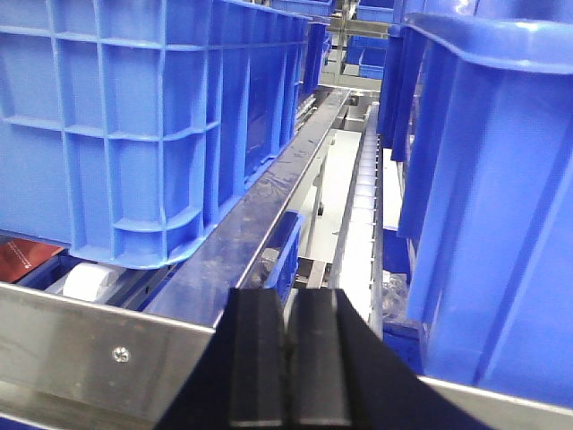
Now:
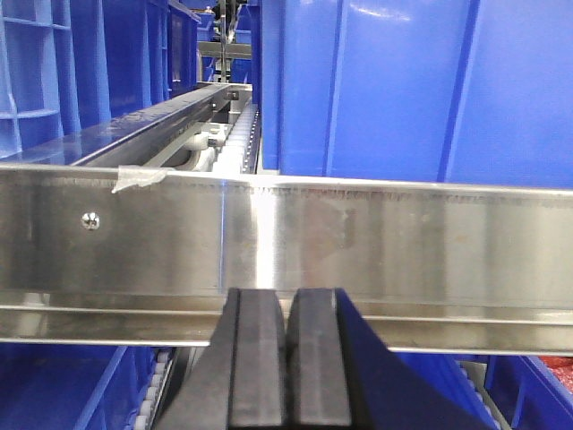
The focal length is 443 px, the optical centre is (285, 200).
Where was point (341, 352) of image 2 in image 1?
on the gripper
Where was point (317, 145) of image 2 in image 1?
[483, 327]
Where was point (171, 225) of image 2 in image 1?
hidden
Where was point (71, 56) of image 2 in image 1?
[217, 147]
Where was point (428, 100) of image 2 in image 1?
out of view
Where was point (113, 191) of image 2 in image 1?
hidden
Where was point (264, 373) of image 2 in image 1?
moved
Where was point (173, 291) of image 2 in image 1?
out of view
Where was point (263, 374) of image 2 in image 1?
moved
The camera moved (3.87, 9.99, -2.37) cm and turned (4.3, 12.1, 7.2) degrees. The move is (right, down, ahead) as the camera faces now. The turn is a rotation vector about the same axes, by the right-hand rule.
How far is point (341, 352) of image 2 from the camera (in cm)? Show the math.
Same point in image 1: it moves with the camera, so can't triangulate
Estimated depth ≈ 9.1 cm
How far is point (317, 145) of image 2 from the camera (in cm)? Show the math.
Same point in image 1: (483, 327)
Lens distortion: small
Without the rotation = (483, 327) rotated by (-4.3, -12.1, -7.2) degrees = (397, 334)
Shift in y = 334 - 145 = 189 px
Pixels from centre = 334 - 200 = 134 px
Depth = (focal length × move down - pixels from centre × move ahead) / shift = (443 × 9.99 - 134 × (-2.37)) / 189 = (4425.57 - (-317.58)) / 189 = 4743.15 / 189 = 25.1 cm
